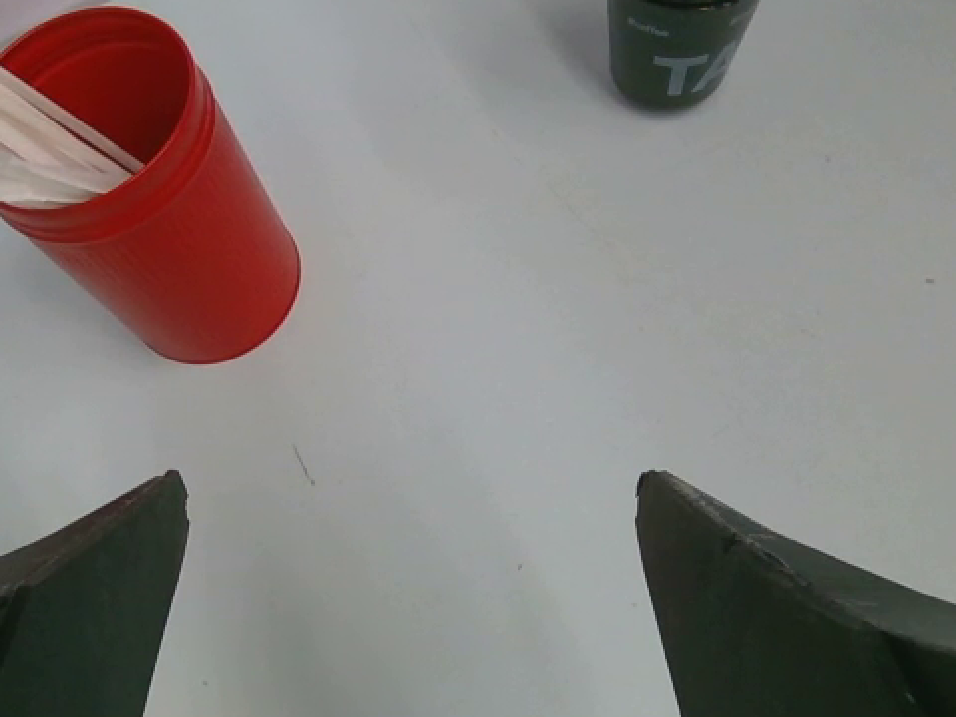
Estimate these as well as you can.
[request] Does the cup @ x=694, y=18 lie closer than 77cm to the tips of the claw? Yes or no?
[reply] yes
